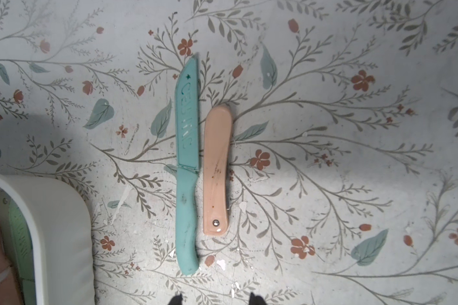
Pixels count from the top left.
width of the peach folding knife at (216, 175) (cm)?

2.0 centimetres

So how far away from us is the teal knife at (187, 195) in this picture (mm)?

187 millimetres

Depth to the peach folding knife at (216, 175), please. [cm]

17.9 centimetres

